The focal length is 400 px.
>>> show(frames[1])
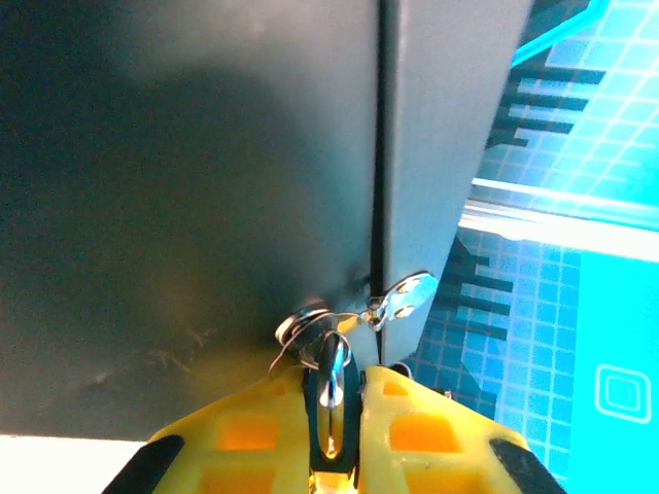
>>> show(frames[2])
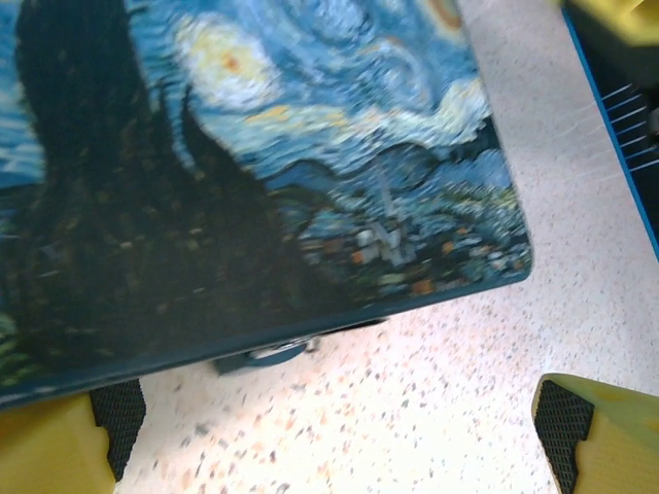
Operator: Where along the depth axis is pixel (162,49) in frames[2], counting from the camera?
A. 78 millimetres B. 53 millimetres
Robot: A
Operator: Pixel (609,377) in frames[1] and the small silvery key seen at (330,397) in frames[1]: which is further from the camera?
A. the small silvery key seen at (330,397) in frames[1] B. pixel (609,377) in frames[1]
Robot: B
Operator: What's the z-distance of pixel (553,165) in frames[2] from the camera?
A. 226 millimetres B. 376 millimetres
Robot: B
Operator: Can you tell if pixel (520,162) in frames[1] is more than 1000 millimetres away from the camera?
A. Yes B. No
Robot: B
